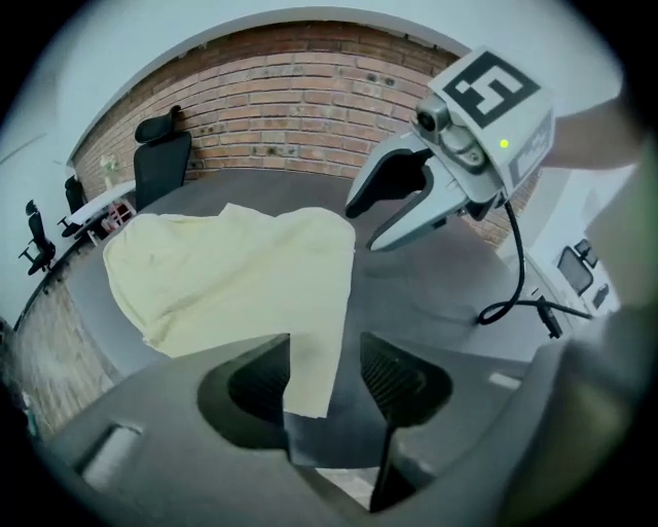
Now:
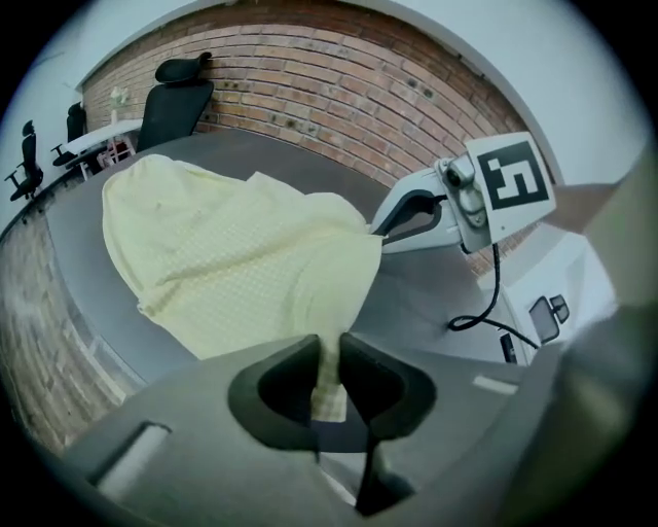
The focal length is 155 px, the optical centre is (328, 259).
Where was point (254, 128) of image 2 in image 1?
[239, 164]
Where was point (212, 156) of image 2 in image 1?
[202, 202]
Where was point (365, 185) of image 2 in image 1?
hidden
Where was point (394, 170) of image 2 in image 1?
hidden
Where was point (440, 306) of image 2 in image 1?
[463, 296]
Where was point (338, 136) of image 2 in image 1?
[319, 149]
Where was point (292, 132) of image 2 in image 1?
[275, 158]
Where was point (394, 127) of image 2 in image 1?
[368, 124]
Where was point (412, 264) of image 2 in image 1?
[423, 258]
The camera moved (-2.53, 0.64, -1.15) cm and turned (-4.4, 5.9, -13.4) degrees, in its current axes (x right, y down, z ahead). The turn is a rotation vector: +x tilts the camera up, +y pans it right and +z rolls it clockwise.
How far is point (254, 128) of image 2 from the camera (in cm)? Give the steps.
In image 1: (239, 164)
Lens distortion: too large to triangulate
Depth ≈ 55.9 cm
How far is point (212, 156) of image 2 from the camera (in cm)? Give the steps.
In image 1: (202, 202)
Lens distortion: too large to triangulate
Depth ≈ 30.5 cm
